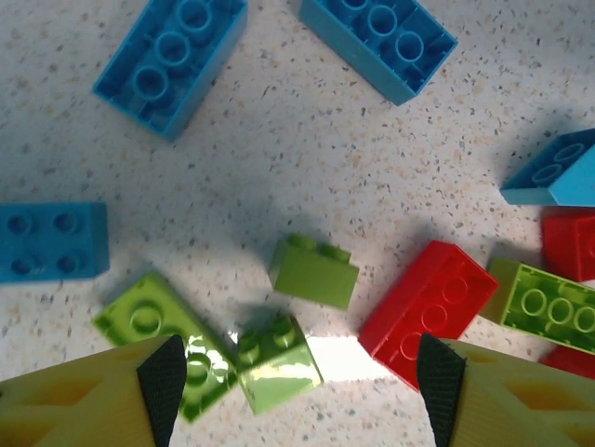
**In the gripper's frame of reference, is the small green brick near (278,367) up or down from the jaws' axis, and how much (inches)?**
Down 1.8 inches

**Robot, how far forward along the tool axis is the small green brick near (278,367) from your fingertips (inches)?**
Approximately 1.4 inches

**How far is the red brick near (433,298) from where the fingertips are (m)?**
Approximately 0.094 meters

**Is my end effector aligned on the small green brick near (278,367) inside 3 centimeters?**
No

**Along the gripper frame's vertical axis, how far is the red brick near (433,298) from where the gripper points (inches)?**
Down 1.3 inches

